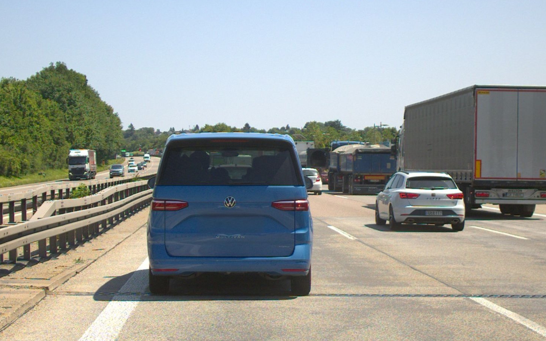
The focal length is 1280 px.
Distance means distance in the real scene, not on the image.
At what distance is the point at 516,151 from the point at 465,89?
4.11 m

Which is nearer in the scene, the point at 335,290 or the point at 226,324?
the point at 226,324

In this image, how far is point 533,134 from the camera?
3764cm

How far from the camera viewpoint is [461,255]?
2120 centimetres

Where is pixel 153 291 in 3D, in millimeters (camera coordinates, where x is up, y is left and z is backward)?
(-1389, 1384, -14738)

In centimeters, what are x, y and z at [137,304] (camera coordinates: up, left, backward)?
(-140, 142, -1339)

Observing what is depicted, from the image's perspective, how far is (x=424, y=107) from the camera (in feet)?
162

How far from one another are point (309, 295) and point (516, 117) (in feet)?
79.8

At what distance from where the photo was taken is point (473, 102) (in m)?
39.9

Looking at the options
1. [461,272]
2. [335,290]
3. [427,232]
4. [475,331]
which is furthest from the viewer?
[427,232]

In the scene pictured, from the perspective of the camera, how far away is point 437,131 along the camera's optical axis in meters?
46.1

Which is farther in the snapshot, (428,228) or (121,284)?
(428,228)

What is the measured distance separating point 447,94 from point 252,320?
32945mm

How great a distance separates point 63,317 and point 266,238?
2571mm

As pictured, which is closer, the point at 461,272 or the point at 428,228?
the point at 461,272

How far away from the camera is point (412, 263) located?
1951 cm

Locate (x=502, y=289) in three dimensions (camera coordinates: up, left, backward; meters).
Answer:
(-1.42, -2.75, -15.37)

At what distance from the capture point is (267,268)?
13718mm

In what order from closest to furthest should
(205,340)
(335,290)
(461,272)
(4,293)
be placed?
(205,340), (4,293), (335,290), (461,272)

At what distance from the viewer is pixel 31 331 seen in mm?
11180

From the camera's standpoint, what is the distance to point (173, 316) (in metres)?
12.3

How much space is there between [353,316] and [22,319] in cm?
321

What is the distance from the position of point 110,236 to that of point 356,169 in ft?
167
